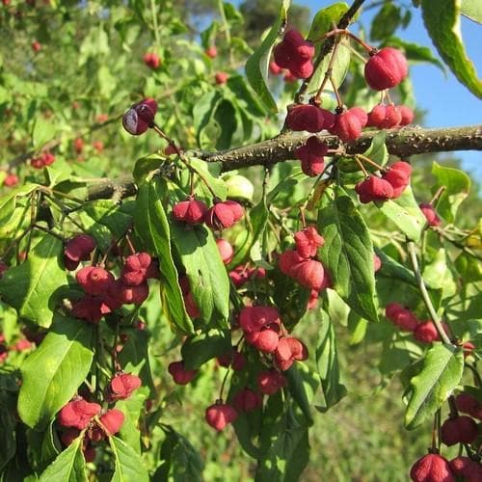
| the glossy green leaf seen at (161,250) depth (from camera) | 320 mm. |
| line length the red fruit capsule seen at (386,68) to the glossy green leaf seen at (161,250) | 96 mm. |
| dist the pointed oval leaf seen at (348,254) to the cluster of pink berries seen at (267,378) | 75 mm. |
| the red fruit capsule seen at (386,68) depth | 320 mm. |
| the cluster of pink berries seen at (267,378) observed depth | 381 mm. |
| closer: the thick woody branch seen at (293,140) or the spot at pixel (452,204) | The thick woody branch seen at (293,140). |
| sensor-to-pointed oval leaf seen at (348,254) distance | 331 mm. |
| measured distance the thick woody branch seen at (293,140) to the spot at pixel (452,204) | 129 mm. |
